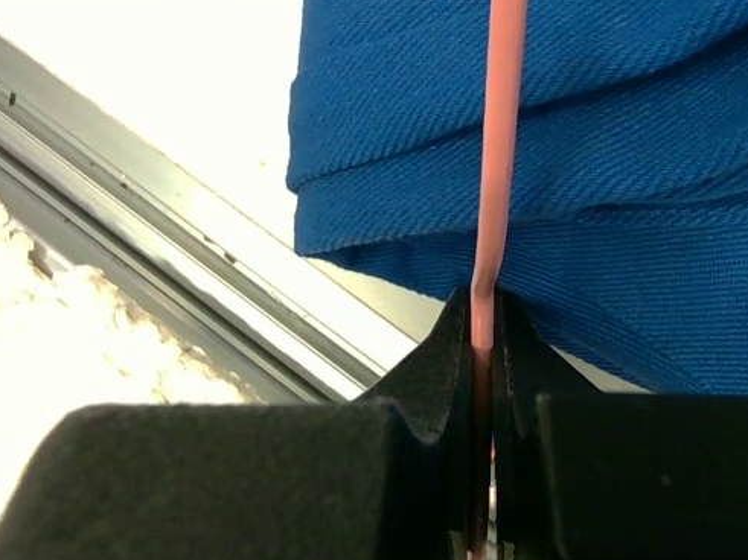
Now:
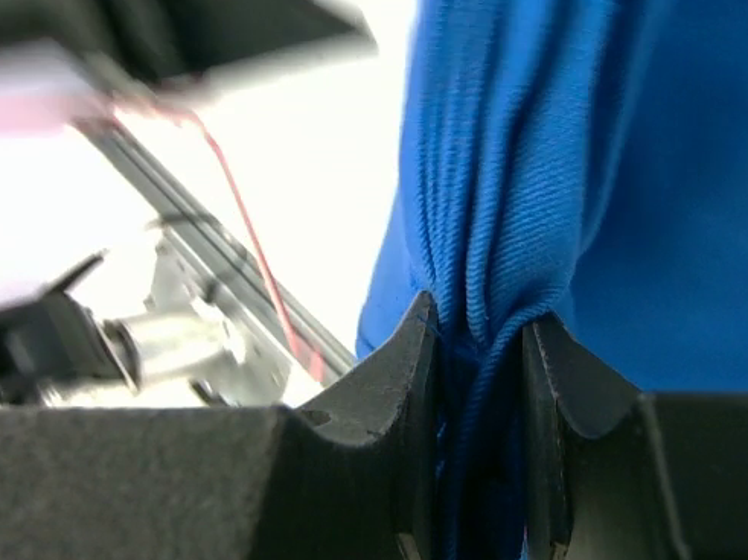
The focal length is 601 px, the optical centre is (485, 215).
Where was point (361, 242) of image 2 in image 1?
out of view
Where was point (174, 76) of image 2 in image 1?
out of view
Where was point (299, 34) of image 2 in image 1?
out of view
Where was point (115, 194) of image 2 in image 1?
out of view
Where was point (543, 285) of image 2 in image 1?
moved
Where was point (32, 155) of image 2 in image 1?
out of view
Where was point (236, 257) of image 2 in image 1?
out of view
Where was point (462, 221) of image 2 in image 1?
moved
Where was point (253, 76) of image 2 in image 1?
out of view
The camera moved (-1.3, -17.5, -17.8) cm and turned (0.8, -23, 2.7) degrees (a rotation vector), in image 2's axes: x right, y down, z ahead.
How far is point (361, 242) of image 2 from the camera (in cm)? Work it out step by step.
In image 1: out of view, so can't triangulate
Depth ≈ 40.6 cm
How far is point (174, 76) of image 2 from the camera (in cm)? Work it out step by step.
In image 1: out of view, so can't triangulate
Depth ≈ 22.3 cm
